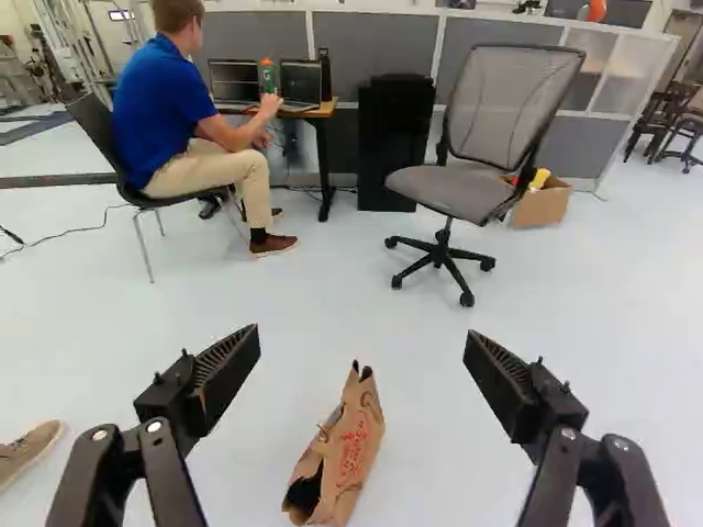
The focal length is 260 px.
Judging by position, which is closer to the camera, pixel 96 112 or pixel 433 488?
pixel 433 488

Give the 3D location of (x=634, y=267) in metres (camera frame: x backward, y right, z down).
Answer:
(-1.629, 1.746, -0.045)

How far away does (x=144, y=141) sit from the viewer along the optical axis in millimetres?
1032

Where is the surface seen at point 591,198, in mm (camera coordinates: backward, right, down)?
(-2372, 2122, -705)

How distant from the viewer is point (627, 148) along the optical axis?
10.653 ft

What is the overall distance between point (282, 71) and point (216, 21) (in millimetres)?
599

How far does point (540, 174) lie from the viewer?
1961mm

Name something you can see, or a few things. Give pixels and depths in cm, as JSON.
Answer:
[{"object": "office chair", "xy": [456, 190], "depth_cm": 111.4}]

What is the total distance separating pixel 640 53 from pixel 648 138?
310.3cm

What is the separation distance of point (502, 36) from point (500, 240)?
1.219 metres

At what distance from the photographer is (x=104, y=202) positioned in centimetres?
213.1

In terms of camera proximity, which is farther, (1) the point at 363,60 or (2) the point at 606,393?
(1) the point at 363,60

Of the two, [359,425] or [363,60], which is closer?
[359,425]

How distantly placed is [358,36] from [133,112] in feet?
4.166

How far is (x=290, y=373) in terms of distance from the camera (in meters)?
1.066

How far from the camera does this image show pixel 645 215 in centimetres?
215.2

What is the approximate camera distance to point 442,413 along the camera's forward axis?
0.967 m

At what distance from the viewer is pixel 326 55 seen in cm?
144.7
